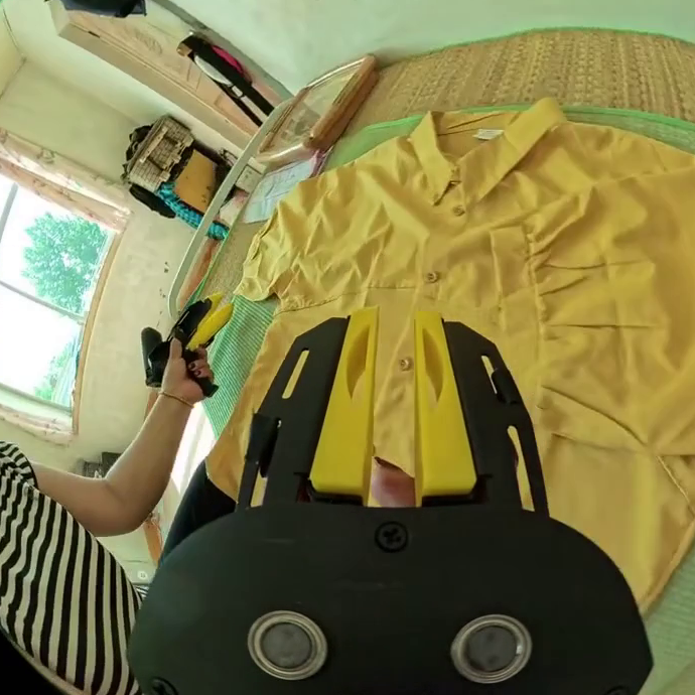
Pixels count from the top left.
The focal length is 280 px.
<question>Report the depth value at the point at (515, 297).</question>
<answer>0.294 metres</answer>
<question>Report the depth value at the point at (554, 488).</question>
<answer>0.220 metres</answer>
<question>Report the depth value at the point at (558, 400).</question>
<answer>0.233 metres</answer>
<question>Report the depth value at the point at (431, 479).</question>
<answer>0.062 metres</answer>
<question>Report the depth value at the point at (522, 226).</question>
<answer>0.282 metres</answer>
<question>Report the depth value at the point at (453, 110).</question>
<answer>0.433 metres</answer>
